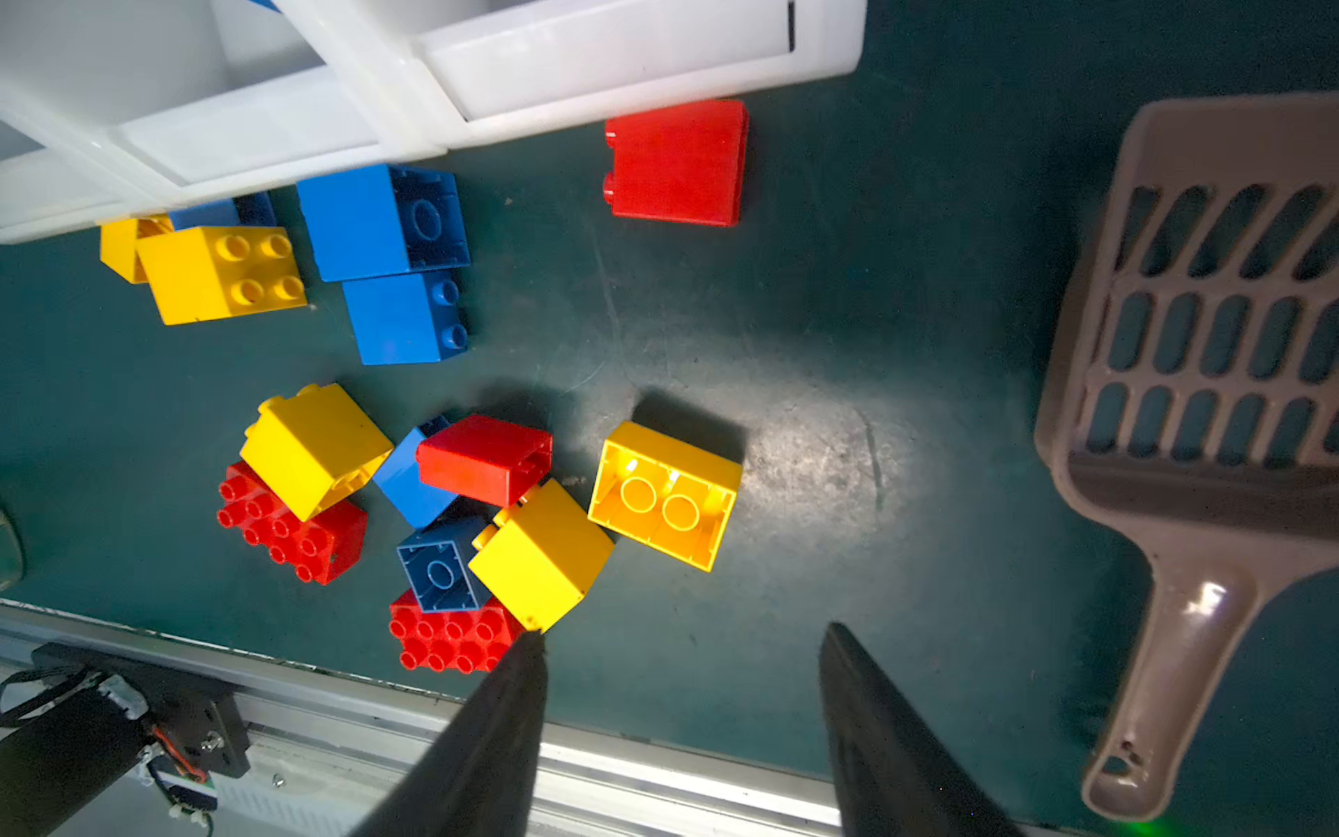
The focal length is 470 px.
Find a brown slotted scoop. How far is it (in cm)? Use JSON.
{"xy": [1188, 428], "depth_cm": 13.7}
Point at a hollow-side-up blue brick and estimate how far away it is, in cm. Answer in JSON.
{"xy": [383, 213], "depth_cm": 15.4}
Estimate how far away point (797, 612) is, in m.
0.188
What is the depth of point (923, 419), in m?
0.157
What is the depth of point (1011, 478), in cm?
15.4
